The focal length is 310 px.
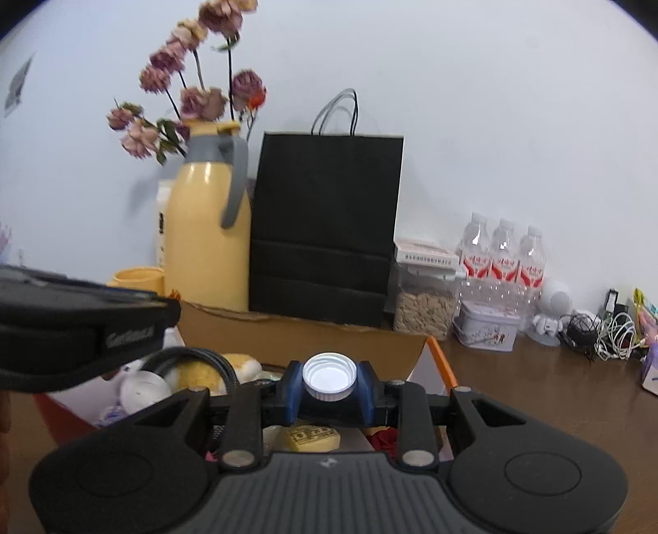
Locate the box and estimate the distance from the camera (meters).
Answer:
(329, 339), 0.338 meters

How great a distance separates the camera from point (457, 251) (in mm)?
560

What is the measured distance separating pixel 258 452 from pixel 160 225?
0.53m

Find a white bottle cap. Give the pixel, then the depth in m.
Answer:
(329, 376), 0.125 m

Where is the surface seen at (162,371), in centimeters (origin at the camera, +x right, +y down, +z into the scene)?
(-12.7, 5.7, 20.3)

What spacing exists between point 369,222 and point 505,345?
12.46 inches

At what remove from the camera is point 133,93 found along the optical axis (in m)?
0.60

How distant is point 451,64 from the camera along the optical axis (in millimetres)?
461

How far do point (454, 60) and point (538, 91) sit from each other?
198mm

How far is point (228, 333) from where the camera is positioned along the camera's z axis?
35.3 centimetres

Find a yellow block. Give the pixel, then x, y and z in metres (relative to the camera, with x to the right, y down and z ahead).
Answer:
(313, 440), at (-0.010, 0.089, 0.176)

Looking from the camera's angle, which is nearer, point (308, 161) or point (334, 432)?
point (334, 432)

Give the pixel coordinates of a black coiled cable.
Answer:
(198, 355)

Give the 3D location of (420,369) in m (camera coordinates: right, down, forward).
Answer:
(0.097, 0.078, 0.312)

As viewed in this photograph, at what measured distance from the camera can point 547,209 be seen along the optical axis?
0.50m

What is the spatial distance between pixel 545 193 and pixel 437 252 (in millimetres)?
328

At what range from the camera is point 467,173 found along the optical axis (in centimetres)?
52.5

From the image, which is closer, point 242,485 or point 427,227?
point 242,485

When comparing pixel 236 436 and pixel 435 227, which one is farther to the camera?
pixel 435 227

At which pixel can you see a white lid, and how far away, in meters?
(144, 392), 0.180 meters

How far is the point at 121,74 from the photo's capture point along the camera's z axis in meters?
0.58

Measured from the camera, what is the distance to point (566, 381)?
0.36 metres
